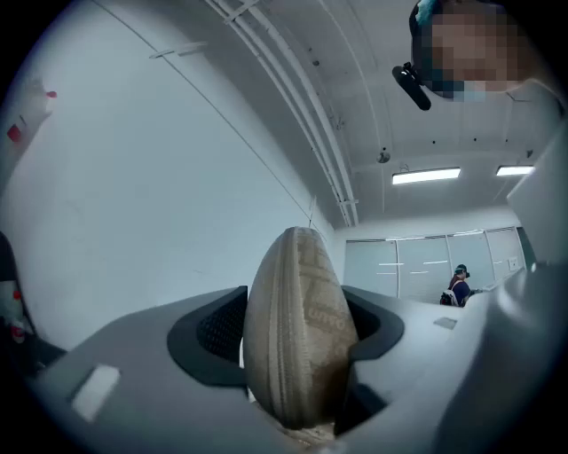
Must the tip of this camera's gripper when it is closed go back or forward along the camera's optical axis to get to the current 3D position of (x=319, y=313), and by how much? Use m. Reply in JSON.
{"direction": "back", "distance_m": 0.046}

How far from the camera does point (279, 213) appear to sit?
1.326m

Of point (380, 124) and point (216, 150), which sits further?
point (380, 124)

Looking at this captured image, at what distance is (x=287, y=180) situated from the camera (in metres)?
1.460

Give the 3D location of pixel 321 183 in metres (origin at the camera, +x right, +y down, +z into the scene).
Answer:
(0.720, -0.786, 2.456)

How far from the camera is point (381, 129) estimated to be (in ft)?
5.248

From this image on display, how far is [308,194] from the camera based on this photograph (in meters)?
1.973

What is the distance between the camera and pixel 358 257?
2.382 metres

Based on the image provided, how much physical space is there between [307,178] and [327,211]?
2.901 ft

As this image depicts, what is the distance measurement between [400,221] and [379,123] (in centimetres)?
185.8

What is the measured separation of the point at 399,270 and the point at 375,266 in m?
0.448

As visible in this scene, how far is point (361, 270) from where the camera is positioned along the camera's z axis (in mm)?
2257

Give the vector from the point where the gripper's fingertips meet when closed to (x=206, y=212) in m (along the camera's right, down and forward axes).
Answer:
(-0.476, -0.129, 0.629)

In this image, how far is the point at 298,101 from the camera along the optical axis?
3.294 feet

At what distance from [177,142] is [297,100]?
3.644 feet

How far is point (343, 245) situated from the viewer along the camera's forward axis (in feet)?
8.663

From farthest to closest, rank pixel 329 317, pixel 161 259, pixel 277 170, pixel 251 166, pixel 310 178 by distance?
1. pixel 310 178
2. pixel 277 170
3. pixel 251 166
4. pixel 161 259
5. pixel 329 317

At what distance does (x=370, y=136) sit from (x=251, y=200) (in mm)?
2303

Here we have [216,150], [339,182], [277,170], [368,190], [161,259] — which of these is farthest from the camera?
[368,190]

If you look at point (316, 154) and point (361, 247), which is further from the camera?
point (361, 247)

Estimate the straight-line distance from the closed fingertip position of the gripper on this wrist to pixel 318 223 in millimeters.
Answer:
2099

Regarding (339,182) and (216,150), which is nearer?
(216,150)

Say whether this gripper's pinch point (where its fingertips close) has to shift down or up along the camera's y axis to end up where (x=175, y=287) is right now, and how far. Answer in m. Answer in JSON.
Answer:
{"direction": "down", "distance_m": 0.279}

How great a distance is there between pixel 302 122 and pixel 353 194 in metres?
1.388

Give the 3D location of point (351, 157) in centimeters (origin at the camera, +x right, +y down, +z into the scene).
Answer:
(129.0, -128.9, 223.7)

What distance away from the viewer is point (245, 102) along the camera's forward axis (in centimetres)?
100.6

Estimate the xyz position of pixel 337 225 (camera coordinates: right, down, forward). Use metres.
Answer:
(1.209, 0.018, 2.901)
